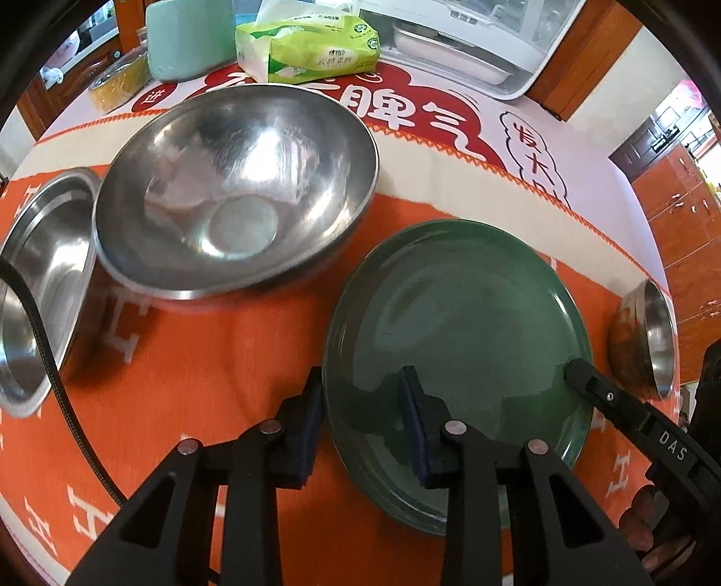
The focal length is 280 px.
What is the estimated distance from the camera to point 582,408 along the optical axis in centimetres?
12.7

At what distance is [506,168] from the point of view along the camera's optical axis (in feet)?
0.713

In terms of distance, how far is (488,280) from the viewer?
157 millimetres

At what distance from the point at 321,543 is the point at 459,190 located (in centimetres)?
24.8

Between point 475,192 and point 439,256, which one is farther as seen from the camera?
point 475,192

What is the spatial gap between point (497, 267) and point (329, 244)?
124 millimetres

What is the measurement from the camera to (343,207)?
9.7 cm

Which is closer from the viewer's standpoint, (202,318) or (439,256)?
(202,318)

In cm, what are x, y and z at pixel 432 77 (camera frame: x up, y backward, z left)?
(29.3, -25.7, -9.5)

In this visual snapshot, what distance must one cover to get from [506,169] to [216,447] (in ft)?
0.970

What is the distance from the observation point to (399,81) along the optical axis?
236 millimetres

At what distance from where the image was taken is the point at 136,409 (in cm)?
10.6

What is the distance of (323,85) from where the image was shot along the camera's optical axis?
0.210 m

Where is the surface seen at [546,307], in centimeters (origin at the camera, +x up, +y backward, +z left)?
(-0.1, -15.6, -12.7)

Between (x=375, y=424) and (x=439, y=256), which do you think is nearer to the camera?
(x=375, y=424)

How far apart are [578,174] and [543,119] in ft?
0.421

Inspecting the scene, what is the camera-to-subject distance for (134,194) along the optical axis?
86 mm
